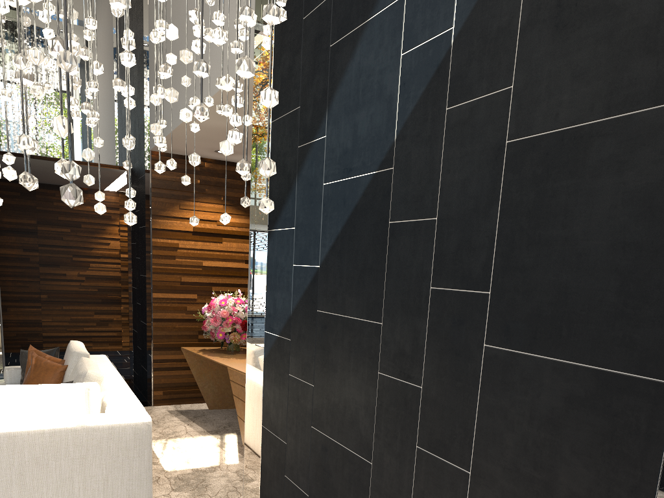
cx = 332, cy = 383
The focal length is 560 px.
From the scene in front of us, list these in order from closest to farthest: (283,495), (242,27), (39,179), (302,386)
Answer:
(242,27)
(302,386)
(283,495)
(39,179)

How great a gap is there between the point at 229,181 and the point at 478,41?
5.18m

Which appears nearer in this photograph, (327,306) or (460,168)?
(460,168)

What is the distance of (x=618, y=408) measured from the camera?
4.15 ft

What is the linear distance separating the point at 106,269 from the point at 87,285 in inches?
17.3

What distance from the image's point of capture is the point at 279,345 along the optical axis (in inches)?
118

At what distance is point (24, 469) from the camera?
326 centimetres

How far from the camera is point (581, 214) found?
1328 mm

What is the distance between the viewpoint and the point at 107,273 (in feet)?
32.5

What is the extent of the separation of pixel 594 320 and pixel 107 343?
1002cm

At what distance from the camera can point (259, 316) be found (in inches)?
128

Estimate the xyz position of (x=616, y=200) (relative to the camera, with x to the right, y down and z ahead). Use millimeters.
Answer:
(635, -408, 1246)

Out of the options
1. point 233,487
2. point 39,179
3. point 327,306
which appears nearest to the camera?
point 327,306

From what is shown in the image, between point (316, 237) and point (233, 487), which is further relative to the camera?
point (233, 487)

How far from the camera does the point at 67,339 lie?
32.2ft

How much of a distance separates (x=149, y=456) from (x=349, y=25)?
104 inches

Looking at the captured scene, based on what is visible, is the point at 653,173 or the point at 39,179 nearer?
the point at 653,173

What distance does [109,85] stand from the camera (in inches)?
268

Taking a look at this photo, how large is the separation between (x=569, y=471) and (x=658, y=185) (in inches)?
26.6

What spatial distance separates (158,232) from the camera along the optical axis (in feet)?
20.1

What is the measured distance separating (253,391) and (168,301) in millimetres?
3359

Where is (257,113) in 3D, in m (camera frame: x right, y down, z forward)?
(-0.42, -1.52, 3.15)

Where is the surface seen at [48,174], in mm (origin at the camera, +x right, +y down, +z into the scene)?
(-4139, -3043, 8158)
